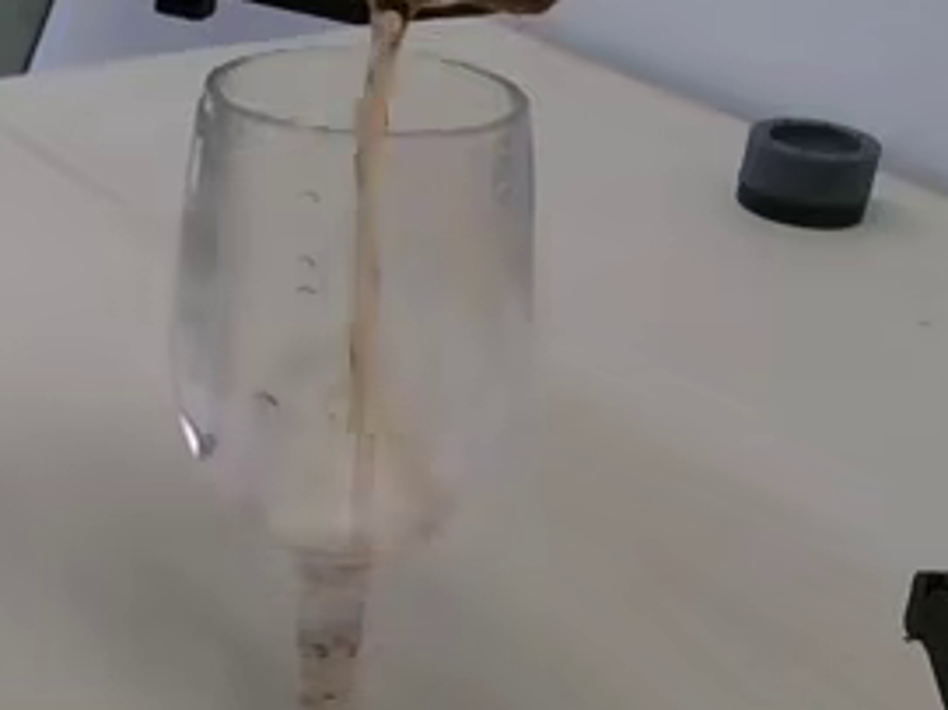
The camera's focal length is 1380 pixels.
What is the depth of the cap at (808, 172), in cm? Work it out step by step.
True span ≈ 6.1 cm
Edges: (748, 159), (874, 188)
Span in the image = sqrt((874 - 748)^2 + (188 - 159)^2) = 129 px
Depth = focal length * true span / span in the image = 1380 * 6.1 / 129 = 65.3 cm
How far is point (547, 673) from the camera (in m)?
0.371
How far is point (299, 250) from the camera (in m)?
0.228
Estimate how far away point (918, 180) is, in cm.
71.8
